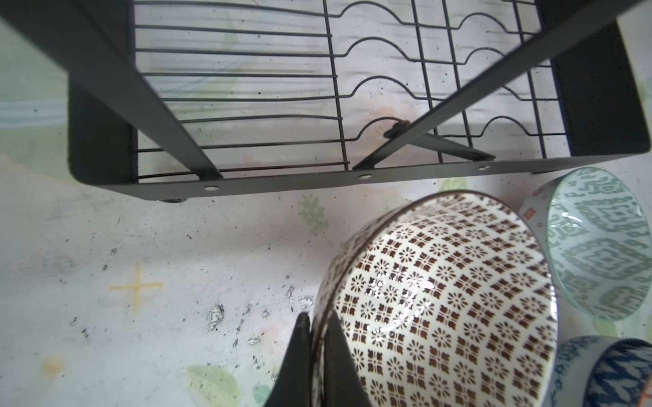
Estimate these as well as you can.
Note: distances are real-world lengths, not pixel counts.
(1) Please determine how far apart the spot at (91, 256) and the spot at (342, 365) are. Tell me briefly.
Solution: Straight line: 195 mm.
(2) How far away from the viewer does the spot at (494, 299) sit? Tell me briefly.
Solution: Estimated at 120 mm.
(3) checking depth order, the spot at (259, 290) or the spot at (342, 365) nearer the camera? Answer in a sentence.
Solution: That's the spot at (342, 365).
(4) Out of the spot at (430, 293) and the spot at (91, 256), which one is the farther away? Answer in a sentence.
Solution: The spot at (91, 256) is further.
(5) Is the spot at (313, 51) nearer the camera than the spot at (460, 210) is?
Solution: no
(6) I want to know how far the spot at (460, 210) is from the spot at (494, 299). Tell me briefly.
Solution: ~55 mm
